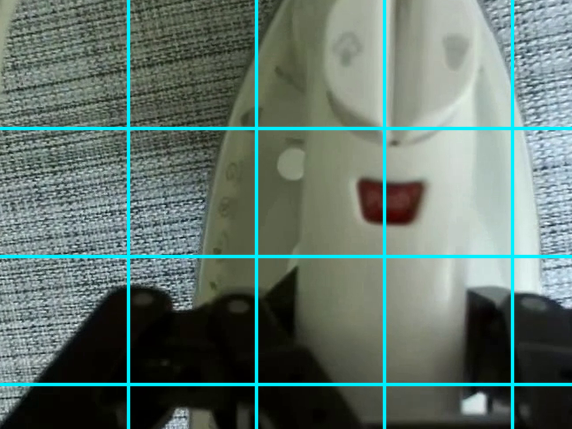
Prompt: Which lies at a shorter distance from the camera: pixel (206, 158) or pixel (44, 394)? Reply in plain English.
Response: Pixel (44, 394).

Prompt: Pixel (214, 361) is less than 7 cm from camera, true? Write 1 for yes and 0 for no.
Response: 0

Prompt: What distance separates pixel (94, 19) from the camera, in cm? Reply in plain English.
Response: Estimated at 27.6 cm.

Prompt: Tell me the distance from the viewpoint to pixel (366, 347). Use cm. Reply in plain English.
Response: Roughly 10.6 cm from the viewpoint.

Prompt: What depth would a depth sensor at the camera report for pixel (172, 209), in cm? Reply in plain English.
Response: 28.6 cm.

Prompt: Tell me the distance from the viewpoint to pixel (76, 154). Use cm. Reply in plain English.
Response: 28.6 cm, roughly.

